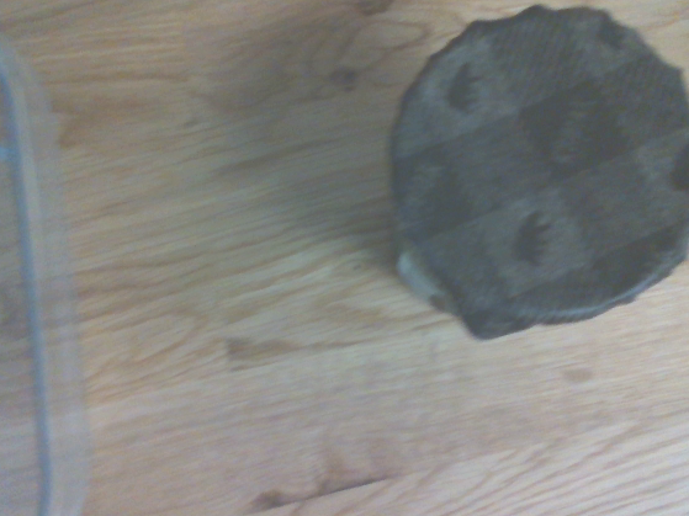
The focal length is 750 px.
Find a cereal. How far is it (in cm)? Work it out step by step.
Position in the image: (549, 168)
Edges: (512, 16), (576, 320)
Size in the image = √((576 - 512)² + (320 - 16)²) = 311 px
True size ≈ 9.6 cm
Depth = focal length × true size / size in the image = 750 × 9.6 / 311 = 23.2 cm
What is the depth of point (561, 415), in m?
0.296
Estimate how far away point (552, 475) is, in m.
0.290
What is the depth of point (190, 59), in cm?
32.0
